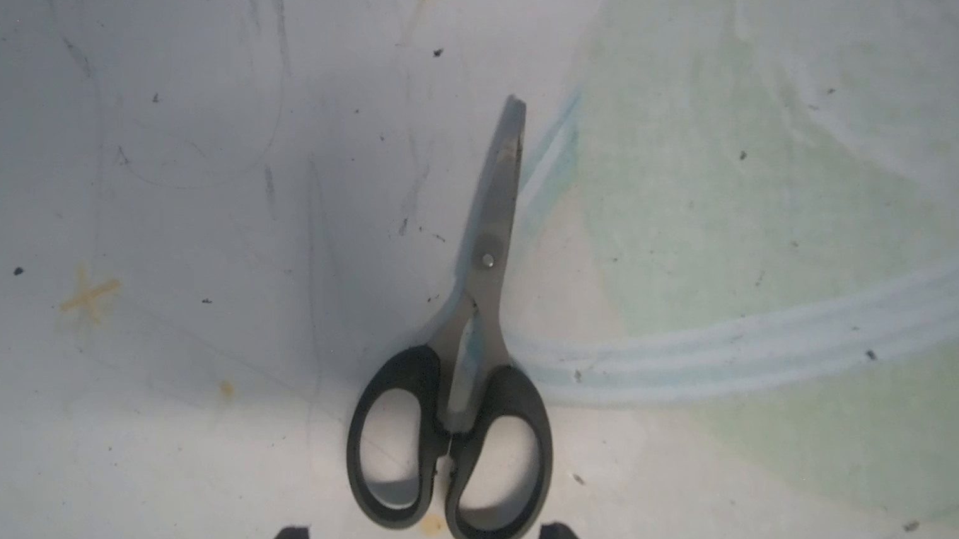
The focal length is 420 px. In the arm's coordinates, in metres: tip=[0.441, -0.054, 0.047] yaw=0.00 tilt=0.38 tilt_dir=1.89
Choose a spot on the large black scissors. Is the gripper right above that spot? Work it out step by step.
Large black scissors: pixel (455, 425)
Going straight down, the gripper lands at: (437, 456)
Gap right in the picture ≈ 0.005 m
Gap up in the picture ≈ 0.009 m
Picture right, in the arm's axes = (cos(yaw), sin(yaw)) = (cos(0.00), sin(0.00)) = (1.000, 0.000)
Picture up, in the arm's axes = (-sin(yaw), cos(yaw)) = (0.000, 1.000)
Move = gap right × picture right + gap up × picture up = 0.005 × (1.000, 0.000) + 0.009 × (0.000, 1.000) = (0.005, 0.009) m
Goal = tip + move = (0.441, -0.054) + (0.005, 0.009) = (0.446, -0.045) m
Length of the move = √(0.005² + 0.009²) = 0.010 m
Lined up (within 0.02 m)? 0.010 < 0.02, so yes
